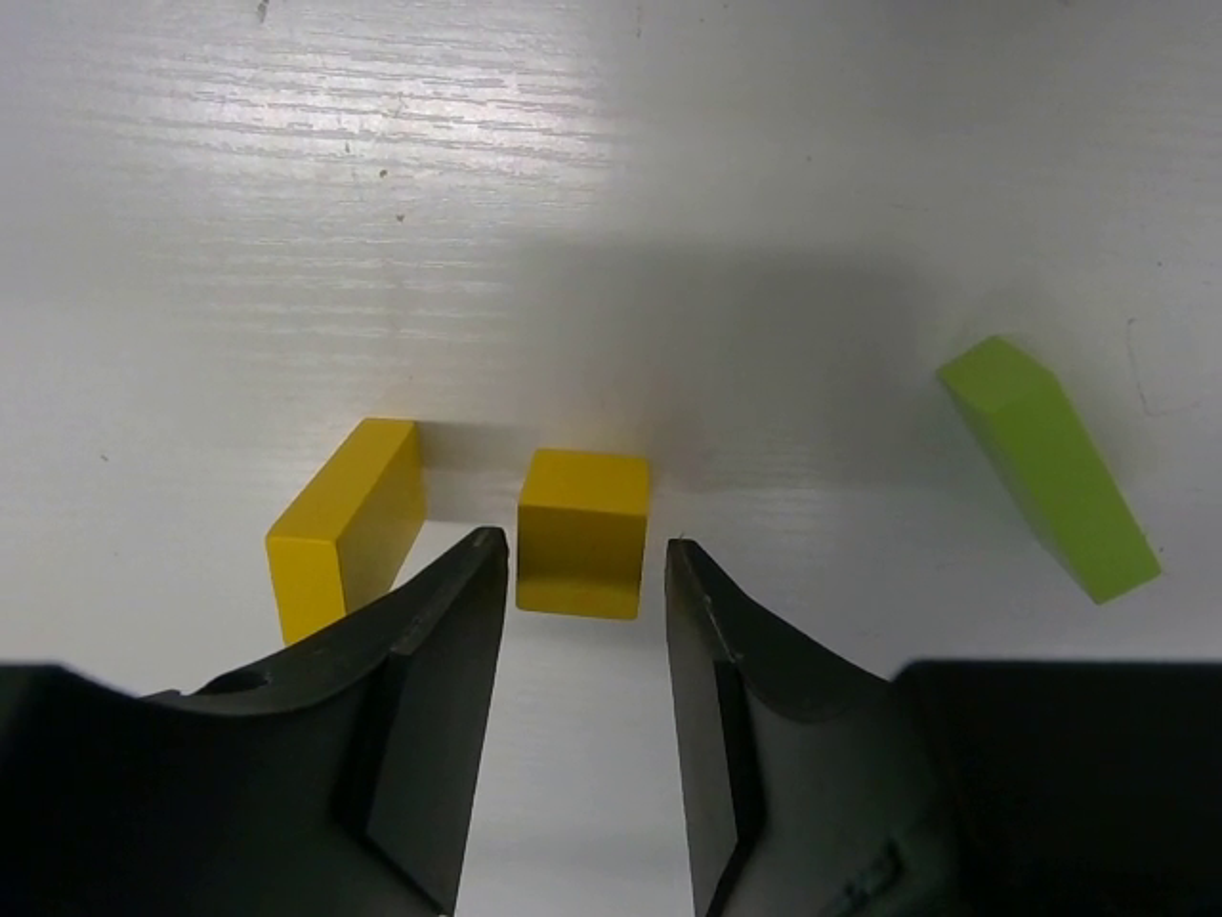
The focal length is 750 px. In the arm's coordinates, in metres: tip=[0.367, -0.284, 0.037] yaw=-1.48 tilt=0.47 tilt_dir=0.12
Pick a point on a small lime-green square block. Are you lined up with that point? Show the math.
Small lime-green square block: at (1016, 409)
Going straight down, the gripper lands at: (580, 549)
Gap right in the picture ≈ 0.076 m
Gap up in the picture ≈ 0.033 m
Picture right, in the arm's axes = (cos(yaw), sin(yaw)) = (cos(-1.48), sin(-1.48)) = (0.091, -0.996)
Picture up, in the arm's axes = (-sin(yaw), cos(yaw)) = (0.996, 0.091)
Move = gap right × picture right + gap up × picture up = 0.076 × (0.091, -0.996) + 0.033 × (0.996, 0.091) = (0.040, -0.073) m
New position = tip + move = (0.367, -0.284) + (0.040, -0.073) = (0.407, -0.357) m
Length of the move = √(0.040² + (-0.073)²) = 0.083 m
Lined up (within 0.02 m)? 0.083 ≥ 0.02, so no
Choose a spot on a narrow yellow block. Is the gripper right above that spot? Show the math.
Narrow yellow block: at (340, 539)
Going straight down, the gripper lands at: (580, 549)
Gap right in the picture ≈ -0.037 m
Gap up in the picture ≈ 0.015 m
Picture right, in the arm's axes = (cos(yaw), sin(yaw)) = (cos(-1.48), sin(-1.48)) = (0.091, -0.996)
Picture up, in the arm's axes = (-sin(yaw), cos(yaw)) = (0.996, 0.091)
Move = gap right × picture right + gap up × picture up = -0.037 × (0.091, -0.996) + 0.015 × (0.996, 0.091) = (0.012, 0.038) m
New position = tip + move = (0.367, -0.284) + (0.012, 0.038) = (0.379, -0.246) m
Length of the move = √(0.012² + 0.038²) = 0.040 m
Lined up (within 0.02 m)? 0.040 ≥ 0.02, so no
